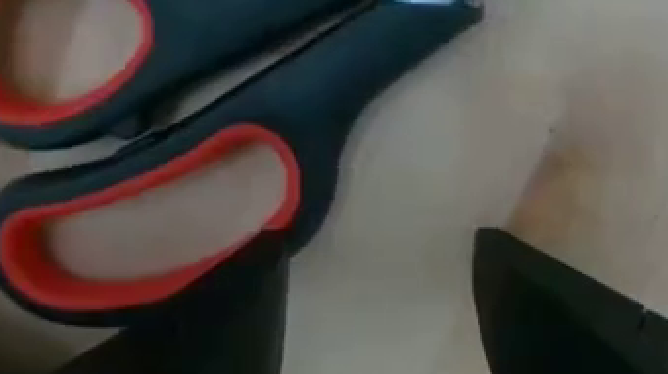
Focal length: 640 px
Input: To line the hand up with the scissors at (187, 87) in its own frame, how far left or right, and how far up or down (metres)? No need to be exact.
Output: left: 0.04 m, up: 0.03 m
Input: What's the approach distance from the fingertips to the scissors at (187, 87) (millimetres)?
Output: 14 mm
